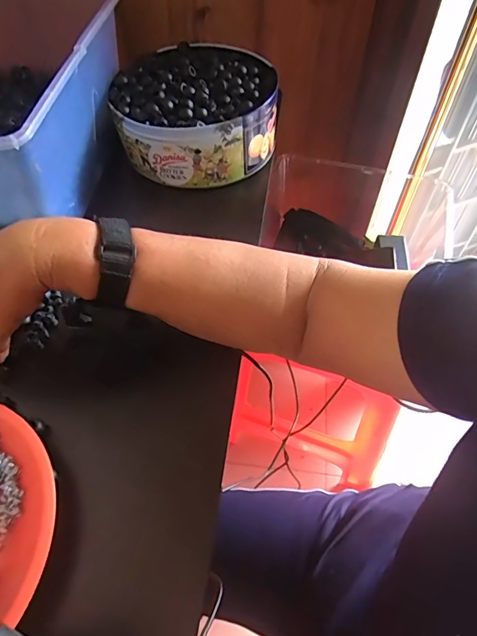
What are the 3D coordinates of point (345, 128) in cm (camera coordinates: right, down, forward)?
(20.7, -36.7, 82.8)

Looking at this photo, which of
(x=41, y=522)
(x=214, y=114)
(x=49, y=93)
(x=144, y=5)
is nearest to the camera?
(x=41, y=522)

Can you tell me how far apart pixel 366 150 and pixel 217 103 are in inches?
18.93

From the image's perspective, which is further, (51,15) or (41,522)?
(51,15)

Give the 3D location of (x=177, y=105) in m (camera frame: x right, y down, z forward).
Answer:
(-0.065, -0.226, 0.456)

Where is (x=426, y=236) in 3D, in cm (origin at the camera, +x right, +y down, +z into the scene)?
(37.4, -16.2, 85.3)

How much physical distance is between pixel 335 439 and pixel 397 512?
0.51 m

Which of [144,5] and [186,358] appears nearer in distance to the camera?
[186,358]

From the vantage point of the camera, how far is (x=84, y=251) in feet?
0.97

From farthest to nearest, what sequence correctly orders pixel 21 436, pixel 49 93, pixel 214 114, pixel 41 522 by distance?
pixel 214 114 > pixel 49 93 > pixel 21 436 > pixel 41 522

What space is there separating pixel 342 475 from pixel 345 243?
0.56m

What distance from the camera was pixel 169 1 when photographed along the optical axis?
0.59 meters

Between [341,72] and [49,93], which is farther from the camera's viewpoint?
[341,72]

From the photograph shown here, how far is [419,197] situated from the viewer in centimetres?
77.2

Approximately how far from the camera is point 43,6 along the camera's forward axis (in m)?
0.49

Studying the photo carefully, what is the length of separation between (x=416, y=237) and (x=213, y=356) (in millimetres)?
641

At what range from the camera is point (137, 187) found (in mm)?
510

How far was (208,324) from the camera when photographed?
34.0 centimetres

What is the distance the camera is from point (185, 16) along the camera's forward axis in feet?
2.00

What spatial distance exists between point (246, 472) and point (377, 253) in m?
0.61

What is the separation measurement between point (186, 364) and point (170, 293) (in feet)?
0.31

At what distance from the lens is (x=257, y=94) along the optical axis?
484mm

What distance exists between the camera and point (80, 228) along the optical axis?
305 mm
